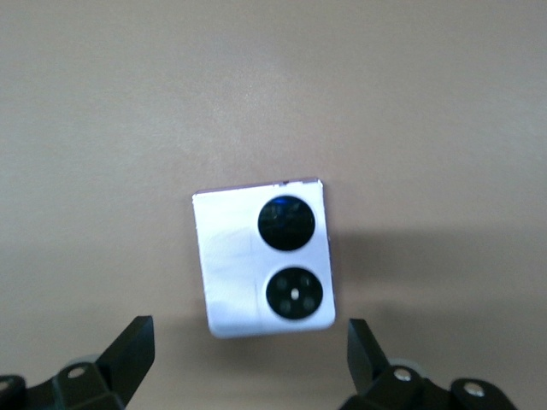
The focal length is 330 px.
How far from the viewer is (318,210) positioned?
0.589 ft

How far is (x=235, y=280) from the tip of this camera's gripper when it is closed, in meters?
0.03

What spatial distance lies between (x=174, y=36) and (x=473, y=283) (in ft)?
0.77

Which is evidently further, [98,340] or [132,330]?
[98,340]

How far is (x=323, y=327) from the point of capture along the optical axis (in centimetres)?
18.5

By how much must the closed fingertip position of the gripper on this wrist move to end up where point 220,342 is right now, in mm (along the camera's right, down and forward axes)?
(-24, 26, 42)

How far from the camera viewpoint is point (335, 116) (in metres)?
0.20

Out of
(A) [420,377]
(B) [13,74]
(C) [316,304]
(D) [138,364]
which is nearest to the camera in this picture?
(A) [420,377]

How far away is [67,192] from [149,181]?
5.3cm

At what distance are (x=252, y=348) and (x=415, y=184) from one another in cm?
14.1

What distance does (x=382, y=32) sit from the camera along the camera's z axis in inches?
7.65

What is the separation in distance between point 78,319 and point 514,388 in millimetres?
273

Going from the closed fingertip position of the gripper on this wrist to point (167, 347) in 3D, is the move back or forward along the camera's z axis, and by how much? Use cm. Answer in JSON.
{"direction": "forward", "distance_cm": 4.3}

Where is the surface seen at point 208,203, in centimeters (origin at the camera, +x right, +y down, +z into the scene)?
(-3.7, -0.1, 18.2)

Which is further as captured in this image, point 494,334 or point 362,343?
point 494,334

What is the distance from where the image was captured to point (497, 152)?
0.636 ft

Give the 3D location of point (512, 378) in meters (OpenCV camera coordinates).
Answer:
(0.143, 0.105, 0.198)

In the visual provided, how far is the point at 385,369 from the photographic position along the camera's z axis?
0.11 m

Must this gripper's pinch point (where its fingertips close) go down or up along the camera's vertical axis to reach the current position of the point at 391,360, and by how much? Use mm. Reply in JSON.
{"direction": "down", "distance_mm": 30}

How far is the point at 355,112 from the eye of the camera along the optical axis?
19.7cm

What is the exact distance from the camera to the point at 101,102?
8.01 inches

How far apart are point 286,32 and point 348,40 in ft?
0.12

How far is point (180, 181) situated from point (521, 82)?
0.21 m

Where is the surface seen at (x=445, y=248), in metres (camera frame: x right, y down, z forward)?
(0.102, 0.026, 0.197)

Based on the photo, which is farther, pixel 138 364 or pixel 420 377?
pixel 138 364

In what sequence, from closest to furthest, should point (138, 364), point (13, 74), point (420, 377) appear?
1. point (420, 377)
2. point (138, 364)
3. point (13, 74)

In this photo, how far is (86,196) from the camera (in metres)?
0.21
